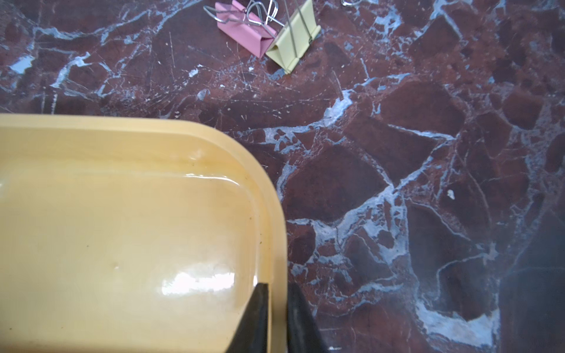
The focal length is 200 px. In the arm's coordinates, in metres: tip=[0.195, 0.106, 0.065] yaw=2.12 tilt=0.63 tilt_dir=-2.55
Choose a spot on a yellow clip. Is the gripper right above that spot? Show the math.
Yellow clip: pixel (289, 47)
Going straight down, the gripper lands at: (277, 290)
Offset right in the image ≈ 0.007 m
Offset up in the image ≈ 0.163 m
Image right, in the arm's axes = (cos(yaw), sin(yaw)) = (cos(2.12), sin(2.12)) = (-0.522, 0.853)
Image up, in the arm's axes = (-sin(yaw), cos(yaw)) = (-0.853, -0.522)
Move = offset right × image right + offset up × image up = 0.007 × (-0.522, 0.853) + 0.163 × (-0.853, -0.522) = (-0.143, -0.079) m
Goal = tip + move = (0.195, 0.106) + (-0.143, -0.079) = (0.052, 0.027) m
Distance to move = √((-0.143)² + (-0.079)²) = 0.163 m
Lined up (within 0.02 m)? 0.163 ≥ 0.02, so no
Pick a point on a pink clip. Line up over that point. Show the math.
Pink clip: pixel (254, 38)
Going straight down, the gripper lands at: (277, 290)
Offset right in the image ≈ -0.023 m
Offset up in the image ≈ 0.176 m
Image right, in the arm's axes = (cos(yaw), sin(yaw)) = (cos(2.12), sin(2.12)) = (-0.522, 0.853)
Image up, in the arm's axes = (-sin(yaw), cos(yaw)) = (-0.853, -0.522)
Move = offset right × image right + offset up × image up = -0.023 × (-0.522, 0.853) + 0.176 × (-0.853, -0.522) = (-0.138, -0.111) m
Goal = tip + move = (0.195, 0.106) + (-0.138, -0.111) = (0.057, -0.005) m
Distance to move = √((-0.138)² + (-0.111)²) = 0.177 m
Lined up already (within 0.02 m)? 0.177 ≥ 0.02, so no
